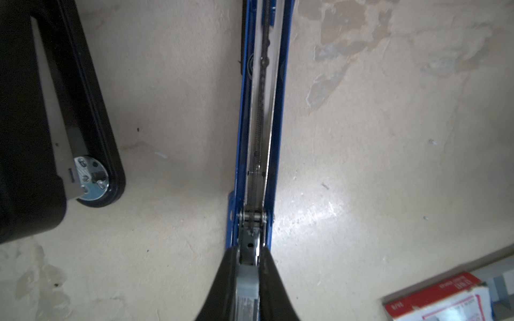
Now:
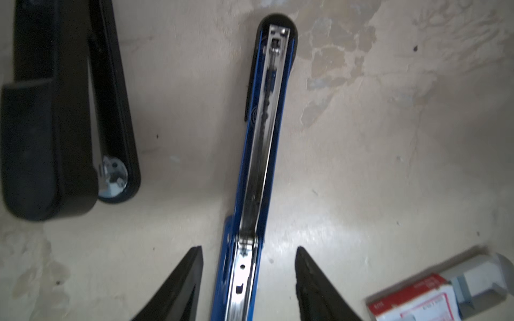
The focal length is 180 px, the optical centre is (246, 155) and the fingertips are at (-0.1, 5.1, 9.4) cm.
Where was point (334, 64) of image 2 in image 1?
[351, 23]
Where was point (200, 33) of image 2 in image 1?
out of view
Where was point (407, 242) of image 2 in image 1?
[435, 239]
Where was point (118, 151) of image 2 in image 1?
[95, 148]
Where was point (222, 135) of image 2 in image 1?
[213, 123]
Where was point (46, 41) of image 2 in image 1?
out of view
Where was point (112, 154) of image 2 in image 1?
[88, 153]
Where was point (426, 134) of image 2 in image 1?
[470, 110]
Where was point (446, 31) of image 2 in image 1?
out of view
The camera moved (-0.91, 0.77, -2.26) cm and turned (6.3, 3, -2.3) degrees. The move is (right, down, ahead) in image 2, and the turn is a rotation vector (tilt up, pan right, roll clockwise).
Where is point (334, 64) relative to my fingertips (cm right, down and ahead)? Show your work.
Same point in image 1: (351, 23)
Lens distortion: small
Without the rotation = (351, 23) rotated by (-6.3, -3, 2.3) degrees = (337, 58)
Shift in y = 58 - 64 = -6 px, too small to triangulate
Estimated depth ~ 14.6 cm
Right of the camera ~ 7.2 cm
Down from the camera ~ -6.9 cm
Offset = (right, down, depth) - fingertips = (7.2, -6.9, 14.6) - (-0.1, 5.1, 9.4) = (7.3, -12.0, 5.2) cm
If I closed now, would that point be between the fingertips? no
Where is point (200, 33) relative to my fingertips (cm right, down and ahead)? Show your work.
Same point in image 1: out of view, so can't triangulate
Estimated depth ~ 13.9 cm
Right of the camera ~ -3.5 cm
Down from the camera ~ -8.8 cm
Offset = (right, down, depth) - fingertips = (-3.5, -8.8, 13.9) - (-0.1, 5.1, 9.4) = (-3.4, -13.9, 4.5) cm
If I closed now, would that point be between the fingertips? no
